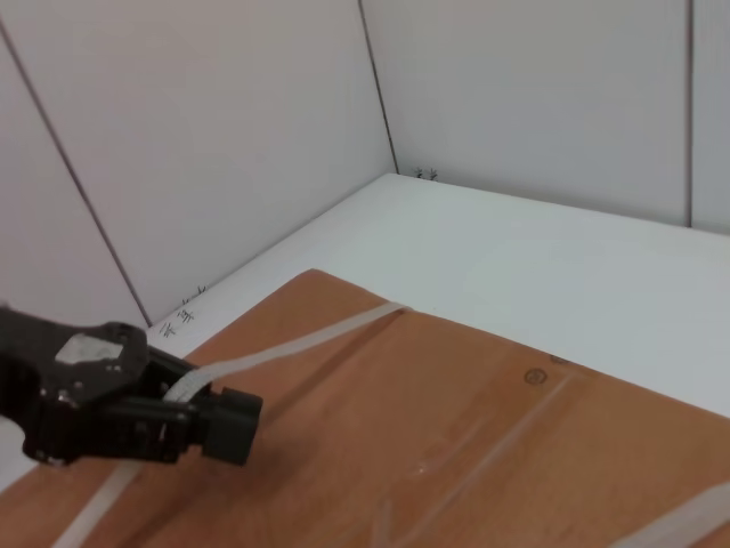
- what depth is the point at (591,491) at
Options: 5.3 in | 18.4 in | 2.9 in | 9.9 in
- 18.4 in
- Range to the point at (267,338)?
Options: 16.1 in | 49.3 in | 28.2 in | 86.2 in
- 28.2 in
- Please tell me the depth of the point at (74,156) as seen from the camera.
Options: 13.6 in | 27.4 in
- 27.4 in
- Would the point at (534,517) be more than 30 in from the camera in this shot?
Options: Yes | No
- No
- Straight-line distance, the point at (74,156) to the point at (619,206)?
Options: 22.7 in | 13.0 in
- 22.7 in
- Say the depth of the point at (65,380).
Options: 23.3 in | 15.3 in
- 15.3 in
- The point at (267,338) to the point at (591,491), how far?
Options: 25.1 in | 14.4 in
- 14.4 in
